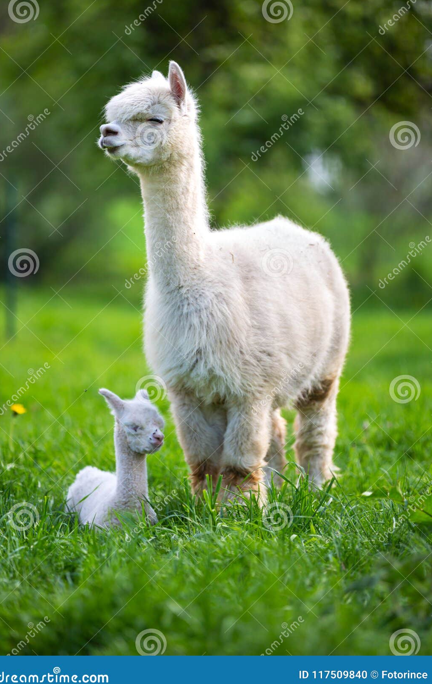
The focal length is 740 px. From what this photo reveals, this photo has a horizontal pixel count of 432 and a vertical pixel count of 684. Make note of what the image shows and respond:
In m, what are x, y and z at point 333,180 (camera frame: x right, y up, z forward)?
(2.24, 3.09, 14.13)

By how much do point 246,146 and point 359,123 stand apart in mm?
1959

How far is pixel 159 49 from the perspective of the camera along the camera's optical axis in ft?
33.2

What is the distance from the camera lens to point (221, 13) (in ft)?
33.4

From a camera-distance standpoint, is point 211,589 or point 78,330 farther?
point 78,330

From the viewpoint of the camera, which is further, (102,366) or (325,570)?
(102,366)

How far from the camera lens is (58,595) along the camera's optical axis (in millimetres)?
2643

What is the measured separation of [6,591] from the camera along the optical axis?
275 centimetres

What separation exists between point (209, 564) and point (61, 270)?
14.0 meters

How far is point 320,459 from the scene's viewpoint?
4601mm

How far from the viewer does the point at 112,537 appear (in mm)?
3115

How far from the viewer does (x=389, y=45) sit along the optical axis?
10746 mm

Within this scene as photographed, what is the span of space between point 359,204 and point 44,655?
15.9 m

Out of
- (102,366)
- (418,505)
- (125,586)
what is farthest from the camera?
(102,366)

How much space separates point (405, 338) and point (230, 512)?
23.3 feet

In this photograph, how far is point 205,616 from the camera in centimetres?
242

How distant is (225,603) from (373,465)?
2.31 meters

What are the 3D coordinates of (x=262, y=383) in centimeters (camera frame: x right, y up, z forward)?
(23, -21, 368)

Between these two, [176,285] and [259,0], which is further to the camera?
[259,0]

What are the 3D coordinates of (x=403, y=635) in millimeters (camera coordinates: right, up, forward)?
(613, -962, 2429)

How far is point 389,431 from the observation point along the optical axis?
5.30m

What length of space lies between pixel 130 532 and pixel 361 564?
98cm

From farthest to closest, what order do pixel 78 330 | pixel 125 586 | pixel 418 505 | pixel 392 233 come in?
pixel 392 233 > pixel 78 330 > pixel 418 505 > pixel 125 586
